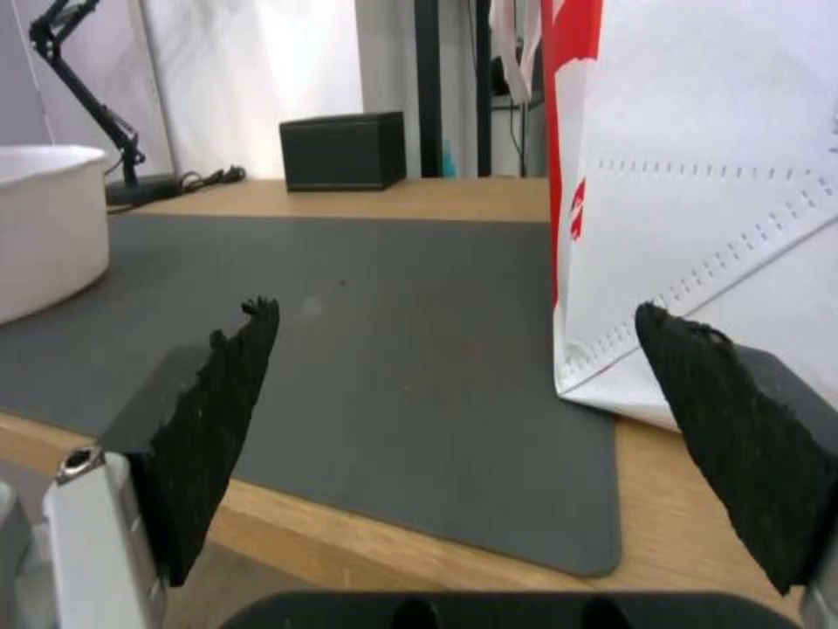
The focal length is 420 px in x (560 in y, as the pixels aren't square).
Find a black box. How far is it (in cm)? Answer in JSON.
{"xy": [336, 151], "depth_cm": 75.5}
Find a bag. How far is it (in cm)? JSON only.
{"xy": [694, 110], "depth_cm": 17.3}
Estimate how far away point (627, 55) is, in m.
0.186
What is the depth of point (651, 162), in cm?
18.7
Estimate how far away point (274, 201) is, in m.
0.768
